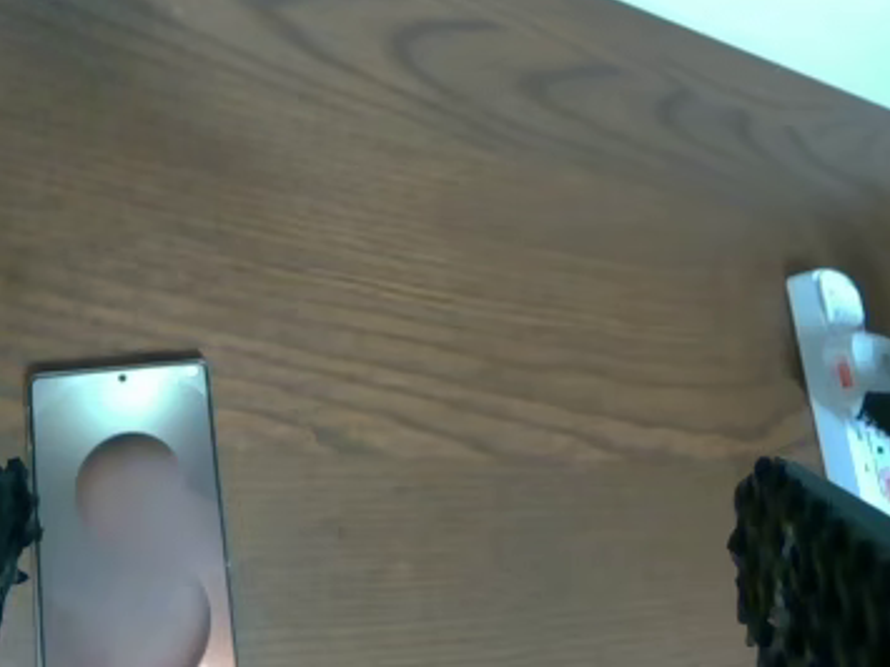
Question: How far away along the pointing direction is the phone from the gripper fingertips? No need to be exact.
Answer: 6 in

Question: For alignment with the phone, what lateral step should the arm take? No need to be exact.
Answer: 4 in left

